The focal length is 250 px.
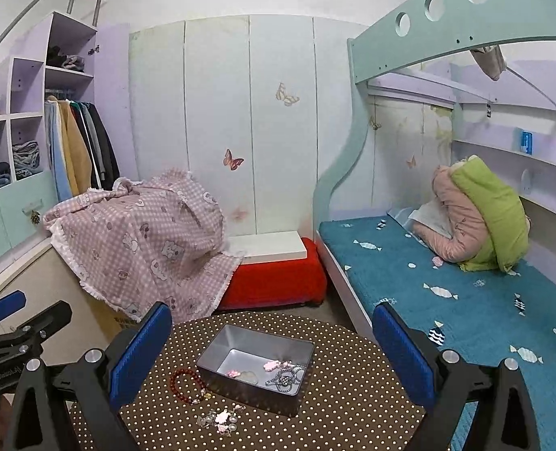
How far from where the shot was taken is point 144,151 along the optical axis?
134.9 cm

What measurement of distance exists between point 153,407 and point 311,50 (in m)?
1.716

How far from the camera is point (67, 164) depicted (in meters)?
0.833

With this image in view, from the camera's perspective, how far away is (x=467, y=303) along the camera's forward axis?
2.553 ft

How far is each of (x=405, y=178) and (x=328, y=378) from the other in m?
1.626

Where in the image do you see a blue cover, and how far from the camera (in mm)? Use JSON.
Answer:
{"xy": [473, 315], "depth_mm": 705}

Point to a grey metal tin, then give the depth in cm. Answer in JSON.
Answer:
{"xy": [295, 353], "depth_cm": 33.7}

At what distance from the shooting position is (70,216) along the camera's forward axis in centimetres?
78.7

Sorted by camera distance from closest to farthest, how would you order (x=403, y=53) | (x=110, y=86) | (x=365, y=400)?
1. (x=365, y=400)
2. (x=403, y=53)
3. (x=110, y=86)

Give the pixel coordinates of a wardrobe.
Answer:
[8, 214]

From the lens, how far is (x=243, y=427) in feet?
0.812

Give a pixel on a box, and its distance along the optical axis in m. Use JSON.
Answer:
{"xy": [234, 361], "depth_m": 0.359}

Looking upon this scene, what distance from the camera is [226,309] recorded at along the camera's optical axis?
56.39 inches

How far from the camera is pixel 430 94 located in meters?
1.344

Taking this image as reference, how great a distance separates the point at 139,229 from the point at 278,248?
80.8cm

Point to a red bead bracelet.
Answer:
(187, 386)

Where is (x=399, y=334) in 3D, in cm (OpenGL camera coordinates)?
(4.9, -4.3, -8.4)

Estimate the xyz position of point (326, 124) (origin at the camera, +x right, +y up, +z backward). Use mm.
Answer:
(302, 624, -1433)

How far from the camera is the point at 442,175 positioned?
1.161 meters

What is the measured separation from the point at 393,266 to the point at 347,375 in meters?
0.894

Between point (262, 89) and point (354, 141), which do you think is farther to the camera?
point (354, 141)

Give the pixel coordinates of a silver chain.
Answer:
(285, 377)

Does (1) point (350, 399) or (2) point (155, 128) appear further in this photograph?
(2) point (155, 128)
